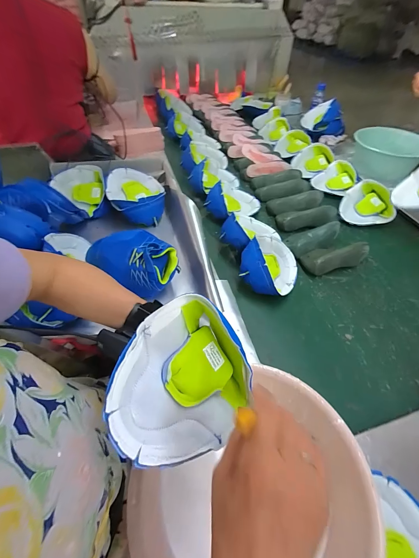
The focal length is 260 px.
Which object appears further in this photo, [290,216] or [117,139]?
[117,139]

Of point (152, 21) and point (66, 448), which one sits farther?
point (152, 21)

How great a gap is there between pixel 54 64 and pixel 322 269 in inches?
41.35

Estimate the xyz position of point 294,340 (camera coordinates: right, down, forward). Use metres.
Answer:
(0.216, 0.156, 0.657)

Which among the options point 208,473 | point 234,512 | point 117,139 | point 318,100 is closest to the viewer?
point 234,512

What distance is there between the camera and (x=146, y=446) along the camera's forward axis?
0.270m

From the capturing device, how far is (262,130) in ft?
5.041

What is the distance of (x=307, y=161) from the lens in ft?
3.966

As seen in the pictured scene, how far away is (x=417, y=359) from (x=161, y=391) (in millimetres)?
649

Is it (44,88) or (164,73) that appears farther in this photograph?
(164,73)

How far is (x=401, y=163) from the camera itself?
1.159 metres

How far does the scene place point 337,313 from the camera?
707 mm

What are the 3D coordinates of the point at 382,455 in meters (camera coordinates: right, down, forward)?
(0.312, 0.318, 0.466)

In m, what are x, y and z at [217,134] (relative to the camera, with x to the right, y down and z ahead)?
(0.046, -0.804, 1.440)

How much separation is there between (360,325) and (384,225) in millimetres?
488

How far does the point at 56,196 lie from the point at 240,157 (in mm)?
870

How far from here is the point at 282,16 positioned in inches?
66.27

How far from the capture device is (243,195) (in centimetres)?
103.3

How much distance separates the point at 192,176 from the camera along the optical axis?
1.054 meters

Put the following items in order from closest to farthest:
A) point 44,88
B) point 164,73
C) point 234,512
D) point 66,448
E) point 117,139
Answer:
point 234,512 → point 66,448 → point 44,88 → point 117,139 → point 164,73

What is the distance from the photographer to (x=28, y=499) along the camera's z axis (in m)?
0.194

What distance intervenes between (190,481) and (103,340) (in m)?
0.295

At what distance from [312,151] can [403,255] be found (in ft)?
2.137
